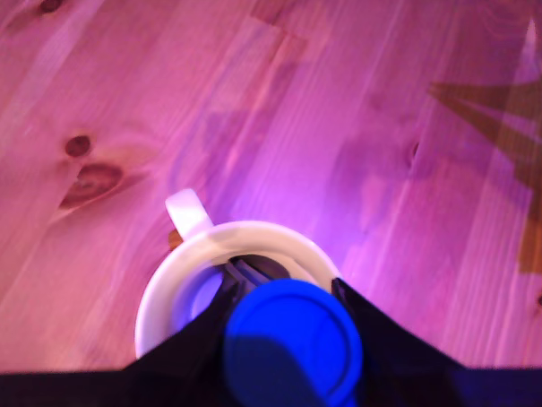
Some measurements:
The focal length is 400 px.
Operator: What's the distance between the spot at pixel [135, 1] and the blue coffee capsule at [293, 344]? (in metres) A rough figure will do.
Robot: 0.27 m
Operator: How far off is the spot at pixel [468, 84] from the spot at pixel [255, 60]? (in metres) A rough figure will do.
Robot: 0.15 m
Operator: Is the spot at pixel [468, 84] less than 0.1 m from the camera? Yes or no?
Robot: no
